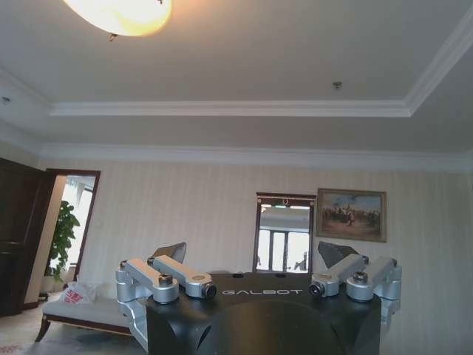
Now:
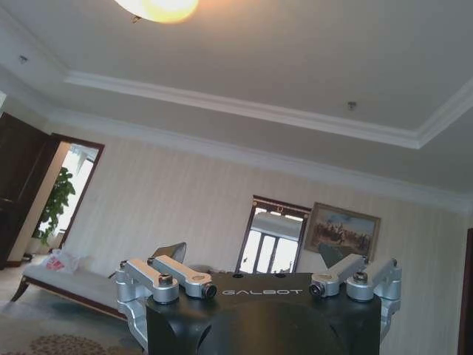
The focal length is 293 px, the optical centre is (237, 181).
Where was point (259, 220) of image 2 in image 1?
[267, 217]
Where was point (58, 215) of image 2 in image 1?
[67, 249]
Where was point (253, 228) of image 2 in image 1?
[261, 228]
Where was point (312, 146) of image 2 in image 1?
[306, 134]
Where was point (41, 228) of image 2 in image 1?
[51, 265]
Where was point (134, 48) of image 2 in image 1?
[113, 69]
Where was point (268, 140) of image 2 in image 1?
[261, 135]
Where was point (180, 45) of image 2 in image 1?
[159, 57]
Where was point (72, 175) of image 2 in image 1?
[73, 207]
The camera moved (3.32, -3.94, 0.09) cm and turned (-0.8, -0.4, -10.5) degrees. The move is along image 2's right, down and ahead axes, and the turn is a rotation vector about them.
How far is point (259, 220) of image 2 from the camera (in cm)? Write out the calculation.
Same point in image 1: (267, 217)
Lens distortion: small
Corrected for the turn = (267, 217) rotated by (0.8, 0.4, 10.5) degrees = (262, 218)
Disparity in x = 262 - 259 = 3 px, too small to triangulate
Depth ~ 357.0 cm
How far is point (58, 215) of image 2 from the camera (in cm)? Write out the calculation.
Same point in image 1: (67, 249)
Lens distortion: small
Corrected for the turn = (67, 249) rotated by (0.8, 0.4, 10.5) degrees = (61, 213)
Disparity in x = 61 - 58 = 3 px, too small to triangulate
Depth ~ 478.6 cm
